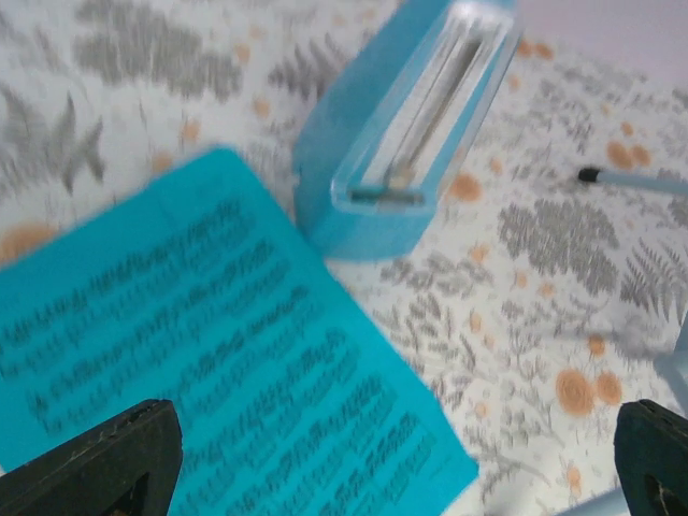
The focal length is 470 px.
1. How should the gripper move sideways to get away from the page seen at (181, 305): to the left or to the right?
right
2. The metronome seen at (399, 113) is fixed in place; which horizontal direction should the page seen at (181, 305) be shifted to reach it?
right
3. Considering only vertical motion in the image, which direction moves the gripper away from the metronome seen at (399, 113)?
down
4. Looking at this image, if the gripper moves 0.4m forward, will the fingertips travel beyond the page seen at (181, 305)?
yes
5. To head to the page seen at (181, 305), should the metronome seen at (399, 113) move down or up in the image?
down
